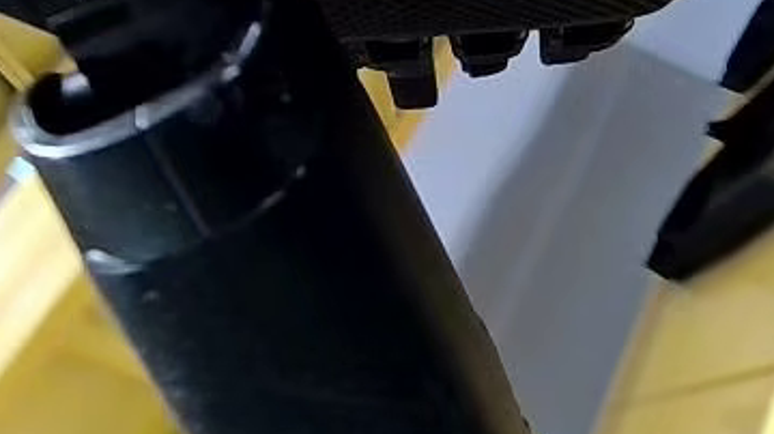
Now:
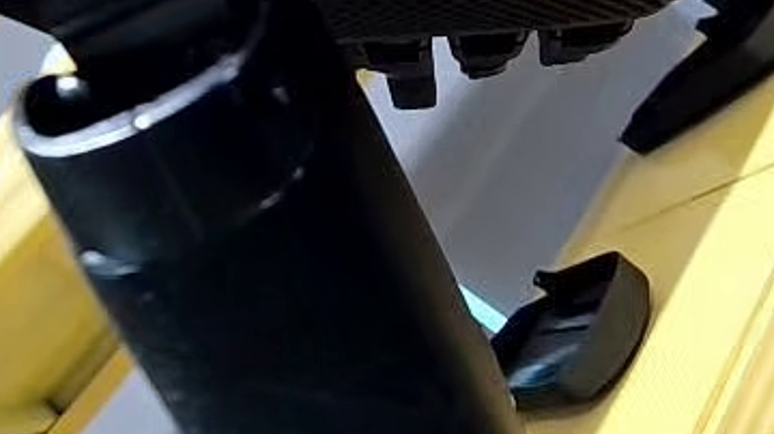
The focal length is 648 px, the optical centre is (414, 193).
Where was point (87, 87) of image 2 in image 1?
on the gripper
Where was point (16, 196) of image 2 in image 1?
out of view
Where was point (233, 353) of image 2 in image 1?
on the gripper
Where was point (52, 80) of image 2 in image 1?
on the gripper
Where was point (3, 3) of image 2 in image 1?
on the gripper
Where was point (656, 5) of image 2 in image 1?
on the gripper
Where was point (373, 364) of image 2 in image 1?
on the gripper
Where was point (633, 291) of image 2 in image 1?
out of view
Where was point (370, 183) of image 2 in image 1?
on the gripper
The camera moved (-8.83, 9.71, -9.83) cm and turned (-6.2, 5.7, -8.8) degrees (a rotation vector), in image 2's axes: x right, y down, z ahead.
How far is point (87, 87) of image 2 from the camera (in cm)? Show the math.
Same point in image 1: it moves with the camera, so can't triangulate
Depth by eye ≈ 6.1 cm
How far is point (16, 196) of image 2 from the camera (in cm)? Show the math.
Same point in image 1: out of view, so can't triangulate
Depth by eye ≈ 32.8 cm
